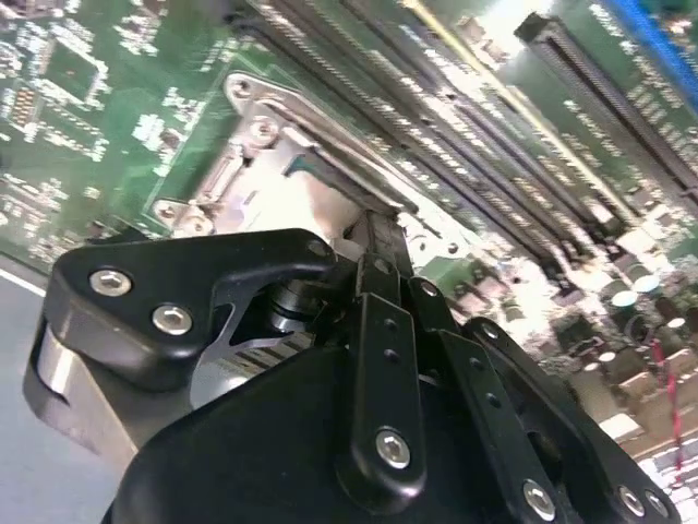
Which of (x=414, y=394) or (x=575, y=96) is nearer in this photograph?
(x=414, y=394)

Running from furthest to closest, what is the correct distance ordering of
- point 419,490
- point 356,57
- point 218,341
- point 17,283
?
point 17,283
point 356,57
point 218,341
point 419,490

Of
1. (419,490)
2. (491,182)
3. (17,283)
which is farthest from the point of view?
(17,283)

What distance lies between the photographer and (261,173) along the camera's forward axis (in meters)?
0.146

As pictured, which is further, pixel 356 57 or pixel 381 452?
pixel 356 57

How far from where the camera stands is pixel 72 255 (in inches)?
2.84

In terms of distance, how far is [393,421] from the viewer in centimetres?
6.8

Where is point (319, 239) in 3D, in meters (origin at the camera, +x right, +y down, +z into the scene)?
(-0.008, -0.006, 0.118)

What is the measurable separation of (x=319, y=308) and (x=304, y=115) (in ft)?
0.214

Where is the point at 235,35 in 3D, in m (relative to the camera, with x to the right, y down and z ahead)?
(-0.034, -0.067, 0.129)

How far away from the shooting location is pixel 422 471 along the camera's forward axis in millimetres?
62

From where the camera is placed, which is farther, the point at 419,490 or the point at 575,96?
the point at 575,96

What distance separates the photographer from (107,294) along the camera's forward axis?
0.069 meters

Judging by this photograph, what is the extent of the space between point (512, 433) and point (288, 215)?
0.341ft

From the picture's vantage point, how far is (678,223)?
159 millimetres

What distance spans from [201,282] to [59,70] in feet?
0.349

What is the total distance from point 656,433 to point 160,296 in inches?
8.14

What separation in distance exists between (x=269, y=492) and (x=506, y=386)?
0.069m

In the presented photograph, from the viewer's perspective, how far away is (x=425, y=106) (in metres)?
0.136

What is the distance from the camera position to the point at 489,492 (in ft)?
0.216

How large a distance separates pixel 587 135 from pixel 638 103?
0.017 metres

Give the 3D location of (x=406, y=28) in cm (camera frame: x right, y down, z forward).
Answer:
(1.7, -6.7, 12.4)

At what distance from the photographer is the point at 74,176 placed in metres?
0.157
